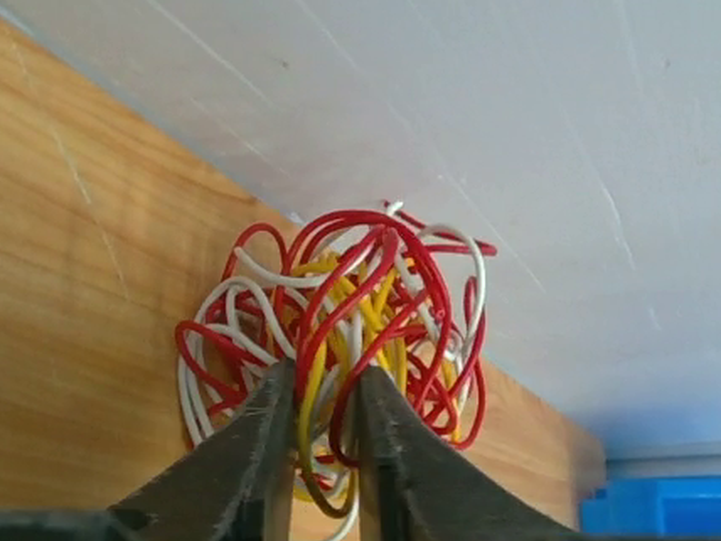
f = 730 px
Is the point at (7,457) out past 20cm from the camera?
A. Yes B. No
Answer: B. No
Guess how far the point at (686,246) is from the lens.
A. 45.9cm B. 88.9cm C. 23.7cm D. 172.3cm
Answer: C. 23.7cm
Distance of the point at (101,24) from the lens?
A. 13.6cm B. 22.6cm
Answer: A. 13.6cm
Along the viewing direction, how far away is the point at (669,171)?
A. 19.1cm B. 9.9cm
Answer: A. 19.1cm
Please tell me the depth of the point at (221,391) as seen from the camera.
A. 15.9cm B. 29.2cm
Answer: A. 15.9cm
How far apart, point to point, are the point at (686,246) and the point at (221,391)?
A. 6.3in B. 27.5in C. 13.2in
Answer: A. 6.3in
